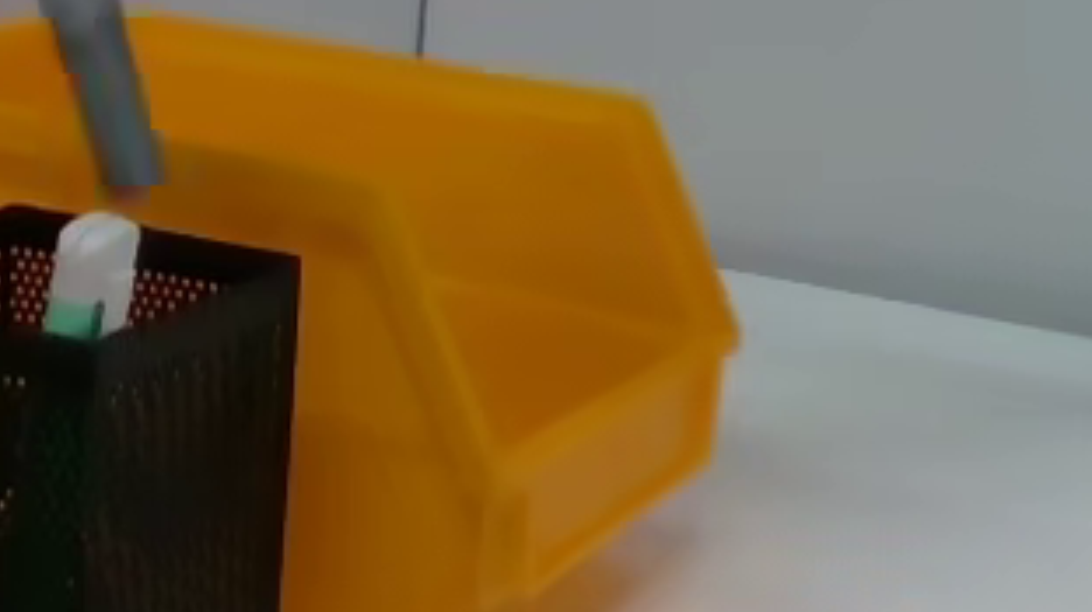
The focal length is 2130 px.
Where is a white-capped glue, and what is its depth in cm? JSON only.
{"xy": [92, 281], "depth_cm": 37.2}
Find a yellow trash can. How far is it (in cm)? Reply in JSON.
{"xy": [519, 333], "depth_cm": 59.7}
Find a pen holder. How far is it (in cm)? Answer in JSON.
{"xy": [22, 526], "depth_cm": 38.1}
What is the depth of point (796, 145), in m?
0.910
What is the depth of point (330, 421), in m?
0.480
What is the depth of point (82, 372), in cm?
37.4
